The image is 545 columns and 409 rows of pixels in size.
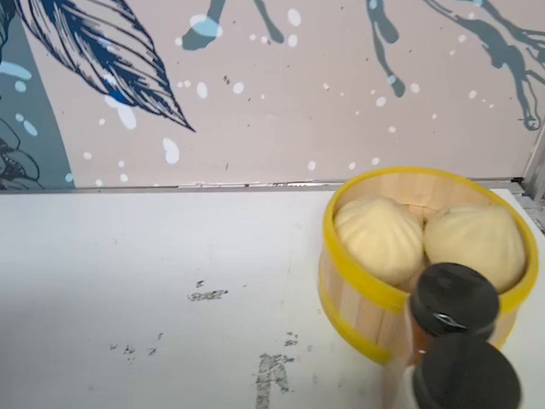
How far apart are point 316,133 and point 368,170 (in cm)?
8.0

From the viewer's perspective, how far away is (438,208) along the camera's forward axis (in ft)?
1.160

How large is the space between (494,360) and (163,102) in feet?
1.306

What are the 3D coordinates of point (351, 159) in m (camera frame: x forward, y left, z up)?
(0.488, -0.100, 0.051)

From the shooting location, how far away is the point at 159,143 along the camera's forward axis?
18.76 inches

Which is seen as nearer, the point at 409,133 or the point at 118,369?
the point at 118,369

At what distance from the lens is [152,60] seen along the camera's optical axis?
0.434 m

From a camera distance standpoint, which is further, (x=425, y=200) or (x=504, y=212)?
(x=425, y=200)

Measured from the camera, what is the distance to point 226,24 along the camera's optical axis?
41.6 cm

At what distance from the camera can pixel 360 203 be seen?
312 mm

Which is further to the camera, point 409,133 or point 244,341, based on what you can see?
point 409,133

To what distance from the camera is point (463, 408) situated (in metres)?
0.147

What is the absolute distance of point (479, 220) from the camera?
0.279 m

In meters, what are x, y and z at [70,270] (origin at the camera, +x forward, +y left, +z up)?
(0.363, 0.170, -0.055)

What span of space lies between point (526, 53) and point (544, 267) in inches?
8.66

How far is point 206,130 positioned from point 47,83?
161 millimetres

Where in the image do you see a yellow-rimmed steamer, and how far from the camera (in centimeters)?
[364, 307], 26.9 centimeters

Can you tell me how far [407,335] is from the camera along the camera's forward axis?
8.03 inches
